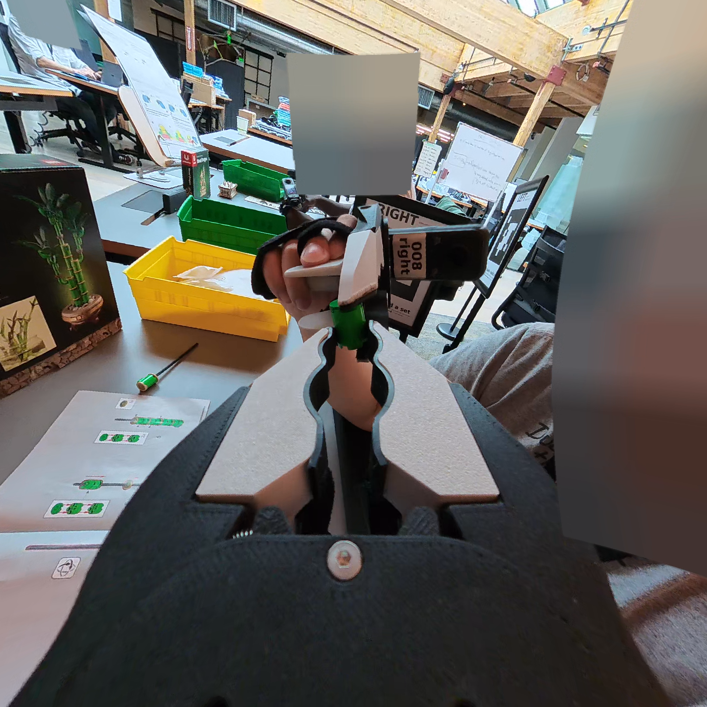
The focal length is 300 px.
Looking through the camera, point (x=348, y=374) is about 426 mm away.
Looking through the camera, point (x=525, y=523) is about 59 mm away.
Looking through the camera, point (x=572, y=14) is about 4751 mm away.
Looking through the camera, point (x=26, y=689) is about 41 mm away.
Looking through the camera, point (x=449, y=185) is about 3649 mm away.
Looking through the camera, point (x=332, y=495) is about 412 mm away.
